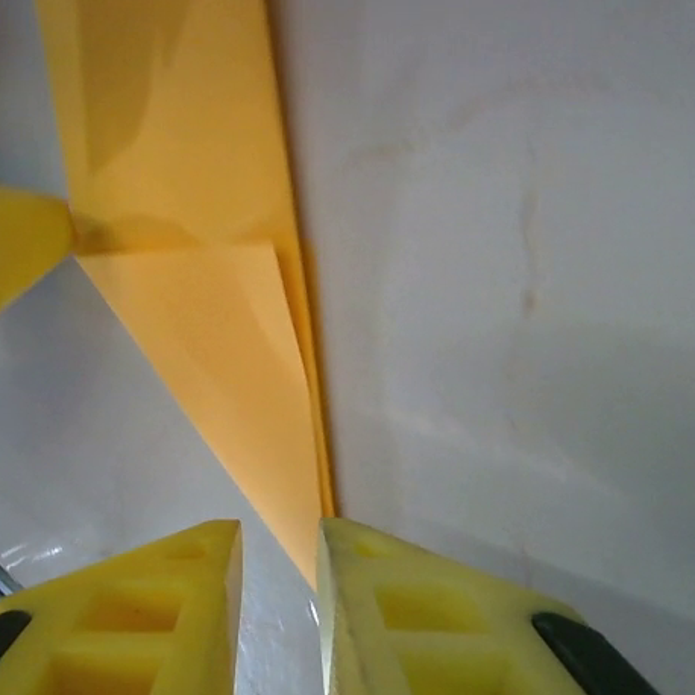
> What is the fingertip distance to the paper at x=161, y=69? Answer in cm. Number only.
11.9
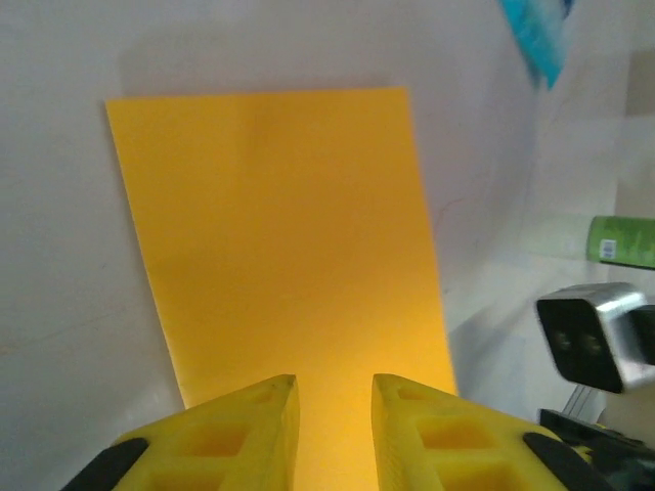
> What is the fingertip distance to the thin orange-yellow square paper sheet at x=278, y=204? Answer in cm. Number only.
5.5
